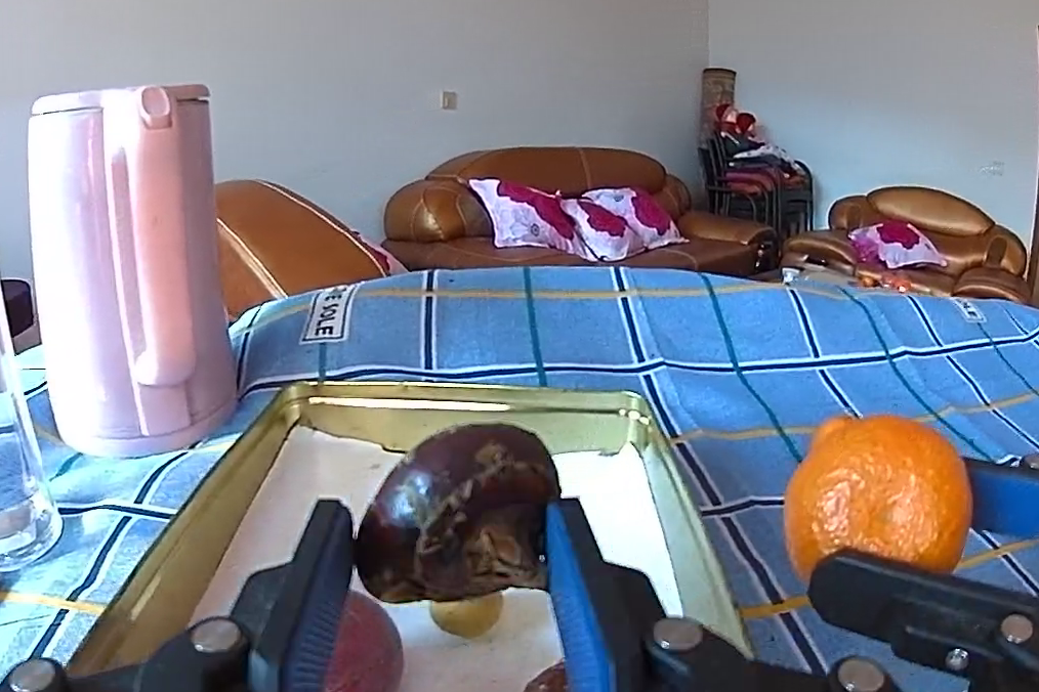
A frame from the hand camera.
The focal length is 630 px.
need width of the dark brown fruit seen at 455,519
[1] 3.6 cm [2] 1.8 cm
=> 1
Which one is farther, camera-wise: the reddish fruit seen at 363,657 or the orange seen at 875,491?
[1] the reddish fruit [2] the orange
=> 1
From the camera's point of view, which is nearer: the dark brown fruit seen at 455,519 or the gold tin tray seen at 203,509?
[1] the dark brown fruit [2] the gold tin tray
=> 1
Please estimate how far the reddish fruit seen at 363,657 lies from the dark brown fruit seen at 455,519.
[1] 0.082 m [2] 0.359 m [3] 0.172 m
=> 1
